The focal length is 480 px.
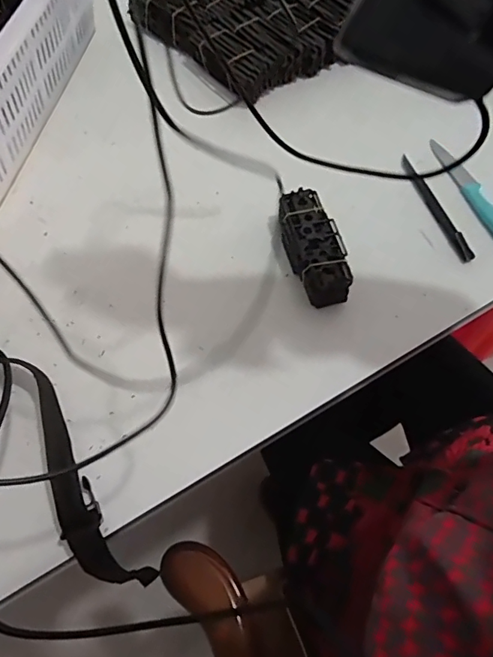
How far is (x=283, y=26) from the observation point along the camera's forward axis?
0.63m

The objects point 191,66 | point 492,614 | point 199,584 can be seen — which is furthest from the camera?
point 191,66

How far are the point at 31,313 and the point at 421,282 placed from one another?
0.41m

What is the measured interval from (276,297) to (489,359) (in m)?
1.13

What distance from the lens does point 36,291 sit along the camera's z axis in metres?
0.50

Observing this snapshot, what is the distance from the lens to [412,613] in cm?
25.3

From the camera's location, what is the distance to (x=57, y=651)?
0.86 meters

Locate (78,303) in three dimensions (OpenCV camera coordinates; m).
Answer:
(-0.173, -0.026, 0.492)

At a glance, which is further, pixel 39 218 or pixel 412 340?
pixel 39 218

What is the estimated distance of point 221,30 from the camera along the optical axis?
638mm

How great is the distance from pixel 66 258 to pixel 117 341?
121mm

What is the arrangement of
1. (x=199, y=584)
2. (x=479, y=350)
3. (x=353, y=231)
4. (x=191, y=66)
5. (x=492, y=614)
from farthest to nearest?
(x=479, y=350) > (x=191, y=66) > (x=353, y=231) > (x=199, y=584) > (x=492, y=614)

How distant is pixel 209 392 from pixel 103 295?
15.4cm

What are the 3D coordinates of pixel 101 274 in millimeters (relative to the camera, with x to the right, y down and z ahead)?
(-155, -58, 508)

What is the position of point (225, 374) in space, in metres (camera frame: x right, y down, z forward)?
(-0.020, 0.044, 0.454)

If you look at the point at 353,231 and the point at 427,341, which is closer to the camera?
the point at 427,341

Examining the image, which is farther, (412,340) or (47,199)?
(47,199)

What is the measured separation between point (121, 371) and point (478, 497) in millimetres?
315

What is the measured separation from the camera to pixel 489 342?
1.38 meters

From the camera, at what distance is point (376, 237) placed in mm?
527

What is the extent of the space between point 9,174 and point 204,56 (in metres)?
0.30

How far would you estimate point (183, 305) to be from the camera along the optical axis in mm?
485

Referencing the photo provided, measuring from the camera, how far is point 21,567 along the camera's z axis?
1.253 ft
